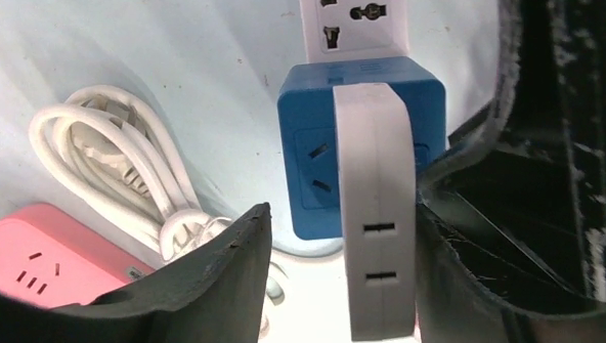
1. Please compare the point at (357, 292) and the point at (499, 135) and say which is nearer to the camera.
point at (499, 135)
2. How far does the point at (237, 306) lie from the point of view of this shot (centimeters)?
10
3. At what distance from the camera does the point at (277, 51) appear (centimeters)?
24
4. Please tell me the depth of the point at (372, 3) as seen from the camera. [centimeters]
20
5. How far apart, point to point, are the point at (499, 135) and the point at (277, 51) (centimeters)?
18
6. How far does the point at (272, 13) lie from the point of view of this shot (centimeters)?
23
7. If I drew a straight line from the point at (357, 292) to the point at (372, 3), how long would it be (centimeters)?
14
